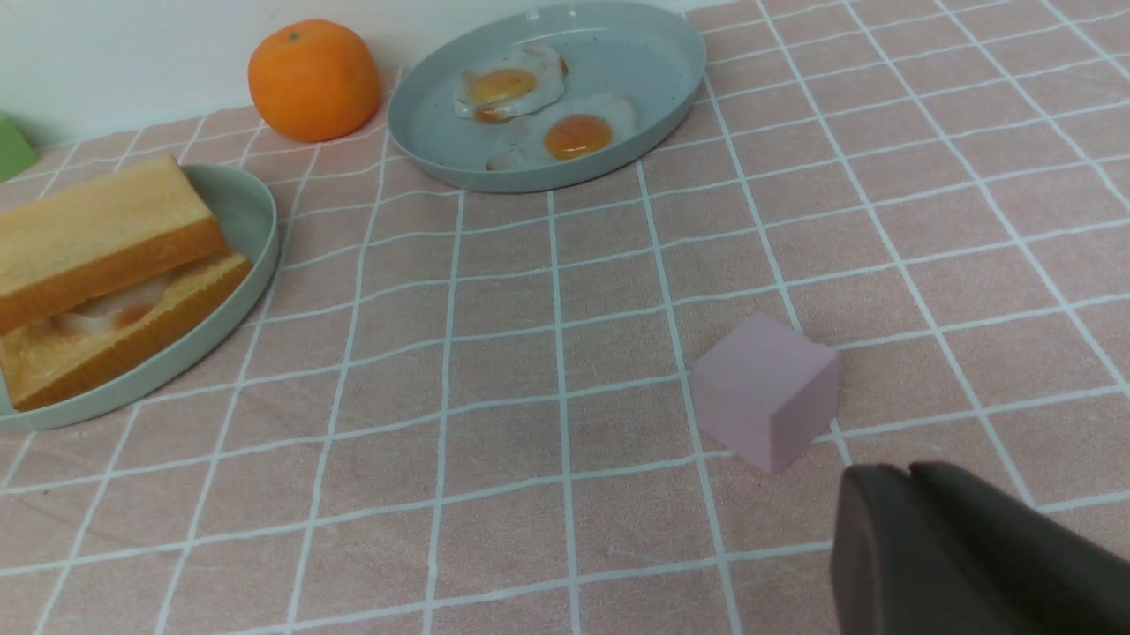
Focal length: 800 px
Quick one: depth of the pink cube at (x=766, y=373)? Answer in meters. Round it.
0.26m
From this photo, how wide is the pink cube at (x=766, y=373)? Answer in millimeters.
49mm
